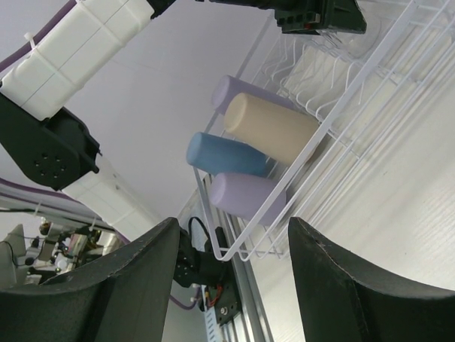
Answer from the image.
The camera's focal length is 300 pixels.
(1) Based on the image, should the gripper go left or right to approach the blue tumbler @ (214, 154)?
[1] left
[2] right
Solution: [1] left
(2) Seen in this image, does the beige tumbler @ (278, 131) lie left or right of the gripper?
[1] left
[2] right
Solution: [2] right
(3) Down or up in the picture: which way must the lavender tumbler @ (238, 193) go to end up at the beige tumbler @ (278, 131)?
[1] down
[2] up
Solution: [2] up
